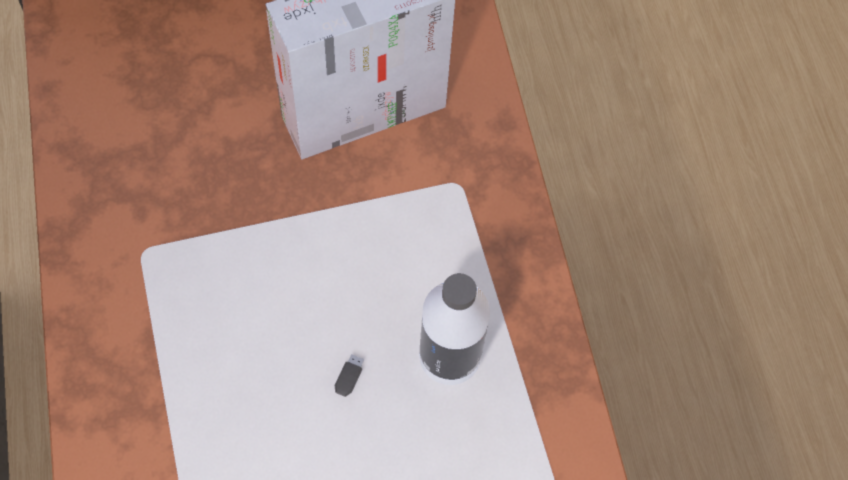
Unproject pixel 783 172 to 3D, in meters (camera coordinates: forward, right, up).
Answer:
(2.200, 0.667, 0.125)

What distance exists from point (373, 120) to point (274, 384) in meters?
0.30

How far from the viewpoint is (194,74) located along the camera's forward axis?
131.6cm

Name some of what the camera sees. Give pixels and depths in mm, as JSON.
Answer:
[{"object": "plug", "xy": [349, 376], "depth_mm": 1155}]

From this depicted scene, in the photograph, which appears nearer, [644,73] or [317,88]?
[317,88]

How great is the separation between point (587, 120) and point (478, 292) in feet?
4.03

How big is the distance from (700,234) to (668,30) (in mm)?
449

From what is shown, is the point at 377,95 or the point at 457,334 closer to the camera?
the point at 457,334

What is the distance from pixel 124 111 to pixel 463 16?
39.6 centimetres

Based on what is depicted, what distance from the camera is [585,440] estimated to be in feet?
3.75

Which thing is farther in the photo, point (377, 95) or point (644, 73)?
point (644, 73)

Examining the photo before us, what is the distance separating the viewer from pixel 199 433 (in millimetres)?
1133

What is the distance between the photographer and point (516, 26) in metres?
2.33

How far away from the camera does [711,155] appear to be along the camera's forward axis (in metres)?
2.21

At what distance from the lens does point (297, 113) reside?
119.0 cm

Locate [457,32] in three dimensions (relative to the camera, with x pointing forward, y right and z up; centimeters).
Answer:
(135.2, 3.8, 23.7)

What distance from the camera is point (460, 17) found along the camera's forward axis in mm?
1362

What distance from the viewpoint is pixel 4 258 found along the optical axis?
2.07 meters
